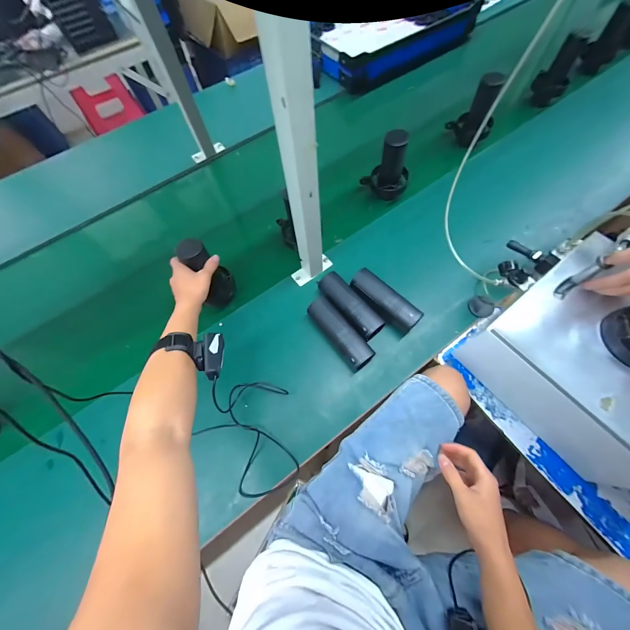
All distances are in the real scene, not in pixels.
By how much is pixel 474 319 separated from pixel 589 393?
235 millimetres

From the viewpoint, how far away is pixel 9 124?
1679 millimetres

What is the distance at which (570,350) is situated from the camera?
415mm

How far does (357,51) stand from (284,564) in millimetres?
1319

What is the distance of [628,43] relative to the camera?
981 mm

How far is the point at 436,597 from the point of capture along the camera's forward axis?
1.202ft

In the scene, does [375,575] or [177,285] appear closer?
[375,575]

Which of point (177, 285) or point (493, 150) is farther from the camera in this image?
point (493, 150)

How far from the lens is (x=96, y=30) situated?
1.112m

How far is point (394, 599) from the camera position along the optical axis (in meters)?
0.357

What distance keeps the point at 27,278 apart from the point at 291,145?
39.26 inches

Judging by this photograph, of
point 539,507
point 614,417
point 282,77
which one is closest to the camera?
point 282,77

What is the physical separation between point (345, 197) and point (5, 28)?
1.541 metres

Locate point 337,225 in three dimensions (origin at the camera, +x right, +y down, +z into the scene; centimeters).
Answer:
(6.1, -24.1, 72.7)

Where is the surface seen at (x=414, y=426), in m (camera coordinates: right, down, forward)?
(0.160, 0.180, 0.437)

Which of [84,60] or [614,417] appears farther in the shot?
[84,60]

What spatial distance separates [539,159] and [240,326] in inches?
39.91

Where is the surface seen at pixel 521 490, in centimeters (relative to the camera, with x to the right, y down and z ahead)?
(48.5, 41.1, 63.5)

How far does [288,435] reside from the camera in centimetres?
51.8

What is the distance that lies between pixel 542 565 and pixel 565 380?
0.292 metres

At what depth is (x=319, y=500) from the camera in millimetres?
429

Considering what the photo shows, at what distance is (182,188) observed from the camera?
1.600m

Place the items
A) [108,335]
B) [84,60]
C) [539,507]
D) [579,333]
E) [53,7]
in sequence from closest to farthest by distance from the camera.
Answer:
[579,333] → [539,507] → [108,335] → [53,7] → [84,60]
